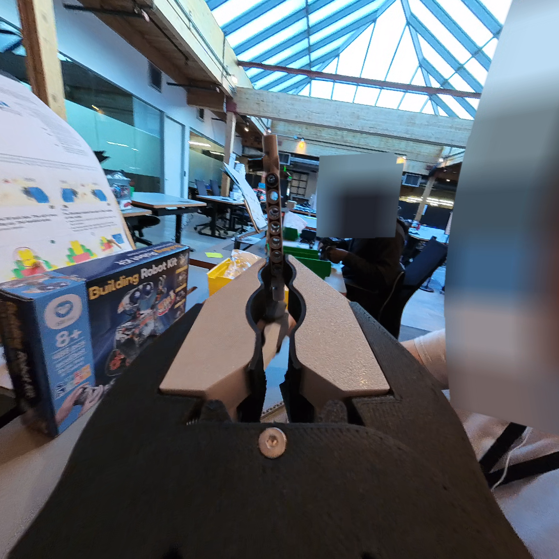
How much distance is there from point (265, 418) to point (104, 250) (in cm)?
47.1

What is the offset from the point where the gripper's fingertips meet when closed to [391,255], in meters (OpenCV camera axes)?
(0.594, -0.111, 1.087)

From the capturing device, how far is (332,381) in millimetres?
66

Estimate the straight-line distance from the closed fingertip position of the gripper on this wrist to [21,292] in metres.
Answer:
0.311

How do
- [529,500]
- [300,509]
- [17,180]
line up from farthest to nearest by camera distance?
[17,180] → [529,500] → [300,509]

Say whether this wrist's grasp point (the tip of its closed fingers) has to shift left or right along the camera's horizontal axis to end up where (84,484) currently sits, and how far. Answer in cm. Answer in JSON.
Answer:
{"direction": "left", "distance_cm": 3.9}

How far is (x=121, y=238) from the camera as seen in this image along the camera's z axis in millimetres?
548

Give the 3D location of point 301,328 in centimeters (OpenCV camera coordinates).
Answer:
(0.8, 1.7, 8.4)

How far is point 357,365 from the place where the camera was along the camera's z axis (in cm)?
7.0

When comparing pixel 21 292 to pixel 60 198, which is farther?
pixel 60 198

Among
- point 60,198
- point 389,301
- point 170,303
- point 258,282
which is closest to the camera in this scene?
point 258,282

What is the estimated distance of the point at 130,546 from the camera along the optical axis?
0.125 ft

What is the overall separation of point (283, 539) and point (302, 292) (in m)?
0.073

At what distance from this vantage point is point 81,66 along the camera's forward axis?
371.2 cm

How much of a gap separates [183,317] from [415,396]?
7.9 centimetres

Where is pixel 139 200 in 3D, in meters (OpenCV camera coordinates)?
(-1.476, -0.832, 2.470)

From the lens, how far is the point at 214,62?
488.2 cm

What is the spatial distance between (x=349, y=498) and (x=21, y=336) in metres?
0.386

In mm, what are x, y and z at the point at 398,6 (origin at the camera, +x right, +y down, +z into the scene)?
(2463, -5667, 4869)

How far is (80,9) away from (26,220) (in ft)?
16.954

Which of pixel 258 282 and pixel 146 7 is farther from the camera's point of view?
pixel 146 7

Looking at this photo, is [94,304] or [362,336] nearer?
[362,336]

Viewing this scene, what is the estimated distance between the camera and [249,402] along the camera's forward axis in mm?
397

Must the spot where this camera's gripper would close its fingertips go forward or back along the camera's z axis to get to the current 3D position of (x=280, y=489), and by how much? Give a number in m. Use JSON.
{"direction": "back", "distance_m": 0.109}

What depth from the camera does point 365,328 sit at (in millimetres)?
83

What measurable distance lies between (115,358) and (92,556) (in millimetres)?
456

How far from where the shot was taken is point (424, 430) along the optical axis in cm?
5.5
